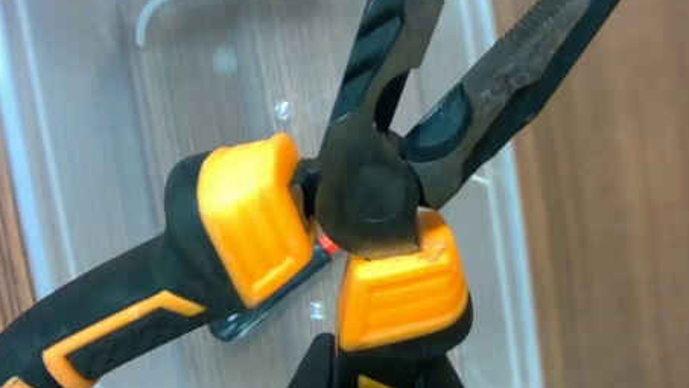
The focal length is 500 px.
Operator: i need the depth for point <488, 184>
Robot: About 0.29m
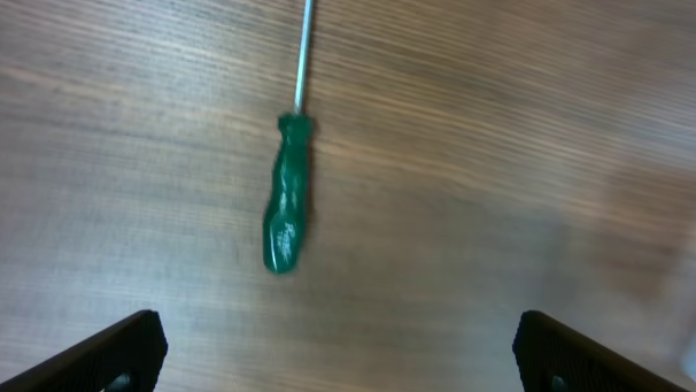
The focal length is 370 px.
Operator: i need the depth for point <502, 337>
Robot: About 0.21m
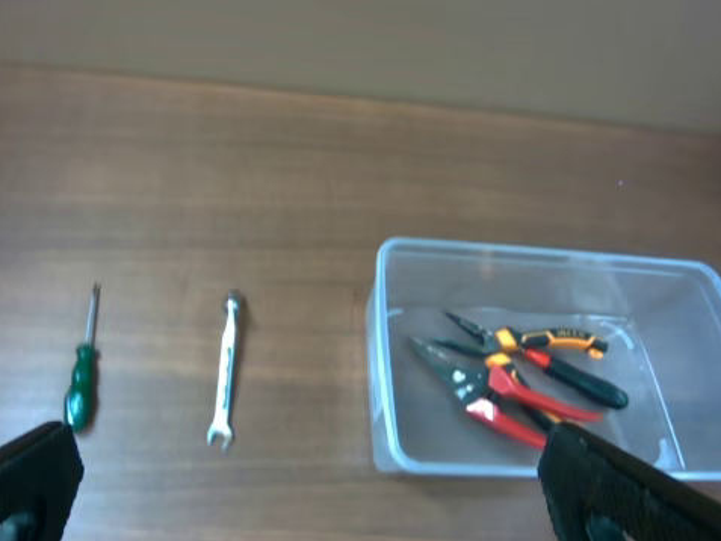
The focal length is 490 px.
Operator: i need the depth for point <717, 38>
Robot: About 0.59m
